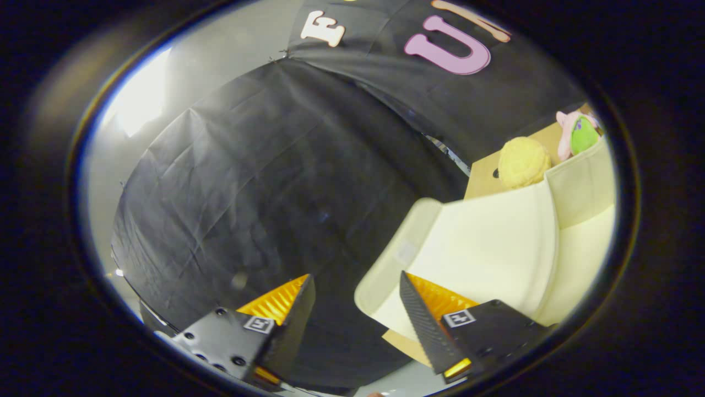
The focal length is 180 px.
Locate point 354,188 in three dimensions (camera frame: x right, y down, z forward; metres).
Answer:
(-0.006, -0.065, 0.632)

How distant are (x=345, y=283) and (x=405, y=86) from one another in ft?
3.016

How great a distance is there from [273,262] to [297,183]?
31.5 centimetres

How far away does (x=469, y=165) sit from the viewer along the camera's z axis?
2.434 ft

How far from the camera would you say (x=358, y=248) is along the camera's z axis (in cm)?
61.1

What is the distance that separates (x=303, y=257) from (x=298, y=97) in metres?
0.730

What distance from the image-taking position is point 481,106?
463 mm

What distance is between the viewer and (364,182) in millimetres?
645

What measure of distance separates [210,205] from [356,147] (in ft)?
1.953

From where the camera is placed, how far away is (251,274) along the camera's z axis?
19.52 inches

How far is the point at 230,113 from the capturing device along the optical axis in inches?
20.85

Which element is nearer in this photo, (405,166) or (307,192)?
(307,192)

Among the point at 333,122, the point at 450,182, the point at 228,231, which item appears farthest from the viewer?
the point at 450,182

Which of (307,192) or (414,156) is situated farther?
(414,156)

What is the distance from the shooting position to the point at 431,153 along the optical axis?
0.749 metres

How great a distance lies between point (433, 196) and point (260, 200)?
674 mm

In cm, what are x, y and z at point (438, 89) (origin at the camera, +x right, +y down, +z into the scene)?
(32.6, -52.2, 51.7)

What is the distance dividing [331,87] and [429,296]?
90.0 cm

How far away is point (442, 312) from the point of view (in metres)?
0.075

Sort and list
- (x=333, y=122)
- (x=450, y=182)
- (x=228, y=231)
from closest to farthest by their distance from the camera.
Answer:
(x=228, y=231), (x=333, y=122), (x=450, y=182)

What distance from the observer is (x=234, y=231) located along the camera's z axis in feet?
1.656

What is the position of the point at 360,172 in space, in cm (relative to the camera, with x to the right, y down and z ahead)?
(1.6, -13.3, 64.4)
